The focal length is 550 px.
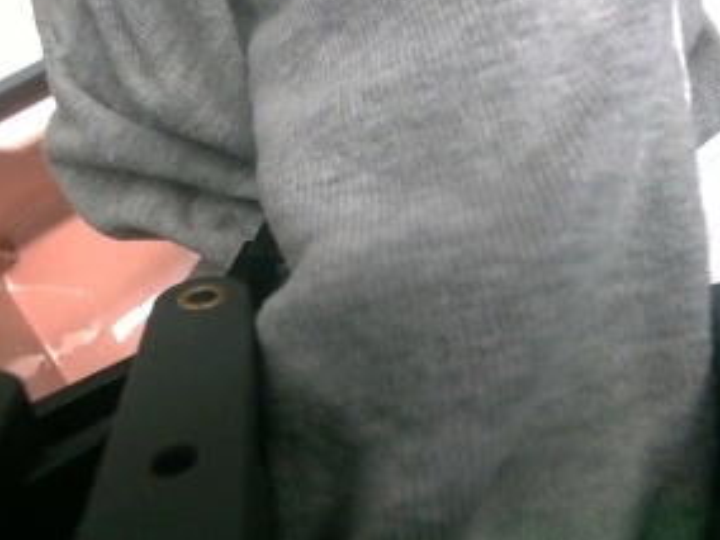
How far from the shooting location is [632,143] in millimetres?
65

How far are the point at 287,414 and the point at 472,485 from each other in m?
0.025

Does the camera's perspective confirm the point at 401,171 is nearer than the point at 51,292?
Yes

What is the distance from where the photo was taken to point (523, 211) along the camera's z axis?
0.203ft

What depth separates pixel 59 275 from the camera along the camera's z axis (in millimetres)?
275

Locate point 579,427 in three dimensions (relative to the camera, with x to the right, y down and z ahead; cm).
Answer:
(2.6, 1.9, 6.3)

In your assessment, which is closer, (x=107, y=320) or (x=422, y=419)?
(x=422, y=419)

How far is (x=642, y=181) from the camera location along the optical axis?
66 millimetres

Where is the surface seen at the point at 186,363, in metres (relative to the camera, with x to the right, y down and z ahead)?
(-0.021, 0.011, 0.068)

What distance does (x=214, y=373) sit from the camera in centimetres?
6.6

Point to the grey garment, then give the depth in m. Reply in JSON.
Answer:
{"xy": [470, 214], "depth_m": 0.063}

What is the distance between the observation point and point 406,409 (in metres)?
0.065

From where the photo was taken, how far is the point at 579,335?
6.4 centimetres

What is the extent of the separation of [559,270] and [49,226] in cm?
27.5

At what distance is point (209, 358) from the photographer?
69mm

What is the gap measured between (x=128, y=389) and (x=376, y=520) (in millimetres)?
33

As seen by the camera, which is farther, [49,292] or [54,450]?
[49,292]

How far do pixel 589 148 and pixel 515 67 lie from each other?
13 millimetres
